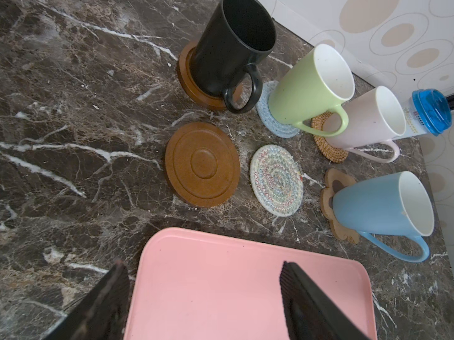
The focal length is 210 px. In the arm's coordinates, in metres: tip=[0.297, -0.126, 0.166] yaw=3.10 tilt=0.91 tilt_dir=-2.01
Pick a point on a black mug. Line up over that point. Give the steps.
Black mug: at (237, 40)
Going straight down, the gripper lands at: (142, 255)
Gap right in the image ≈ 0.065 m
Gap up in the image ≈ 0.204 m
Image right, in the arm's axes = (cos(yaw), sin(yaw)) = (cos(3.10), sin(3.10)) = (-0.999, 0.042)
Image up, in the arm's axes = (-sin(yaw), cos(yaw)) = (-0.042, -0.999)
Move = gap right × image right + gap up × image up = 0.065 × (-0.999, 0.042) + 0.204 × (-0.042, -0.999) = (-0.074, -0.201) m
Target = tip + move = (0.297, -0.126) + (-0.074, -0.201) = (0.223, -0.327) m
Length of the move = √((-0.074)² + (-0.201)²) = 0.214 m
Lined up to begin with (within 0.02 m)? 0.214 ≥ 0.02, so no
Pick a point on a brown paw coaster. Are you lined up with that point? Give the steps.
Brown paw coaster: at (337, 180)
Going straight down, the gripper lands at: (142, 255)
Gap right in the image ≈ 0.353 m
Gap up in the image ≈ 0.109 m
Image right, in the arm's axes = (cos(yaw), sin(yaw)) = (cos(3.10), sin(3.10)) = (-0.999, 0.042)
Image up, in the arm's axes = (-sin(yaw), cos(yaw)) = (-0.042, -0.999)
Move = gap right × image right + gap up × image up = 0.353 × (-0.999, 0.042) + 0.109 × (-0.042, -0.999) = (-0.357, -0.094) m
Target = tip + move = (0.297, -0.126) + (-0.357, -0.094) = (-0.060, -0.220) m
Length of the move = √((-0.357)² + (-0.094)²) = 0.369 m
Lined up (within 0.02 m)? 0.369 ≥ 0.02, so no
